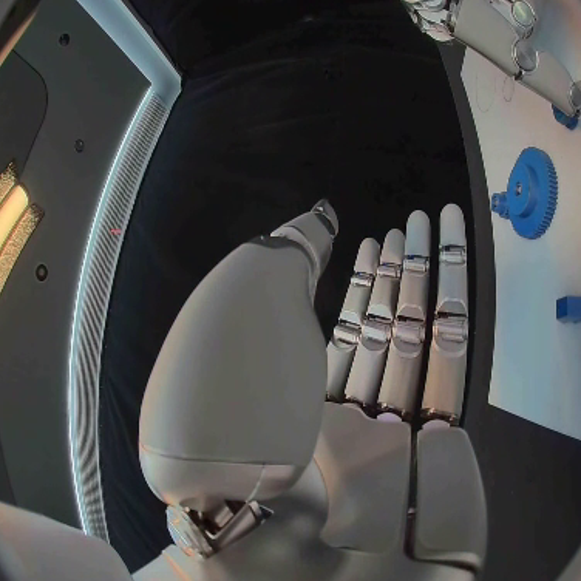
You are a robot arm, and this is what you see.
Operator: What's the distance from my viewpoint to the spot at (x=147, y=82)?
Robot: 1228 millimeters.
Operator: Does the spot at (x=152, y=303) sit beyond the 1600 millimeters mark from the camera?
Robot: No.
Operator: Which is farther away in this picture, the spot at (x=122, y=382) or the spot at (x=195, y=119)?
Robot: The spot at (x=195, y=119).
Operator: I'm wondering how far the spot at (x=122, y=382) is from the spot at (x=152, y=303).
Robot: 406 millimeters.
Operator: What distance is there between the spot at (x=254, y=90) and the spot at (x=147, y=82)?
Robot: 1164 millimeters.
Operator: What distance is the spot at (x=159, y=176) from the camera at?
Robot: 1129 millimeters.
Operator: For this image, determine the depth of the spot at (x=254, y=90).
Robot: 1003 millimeters.
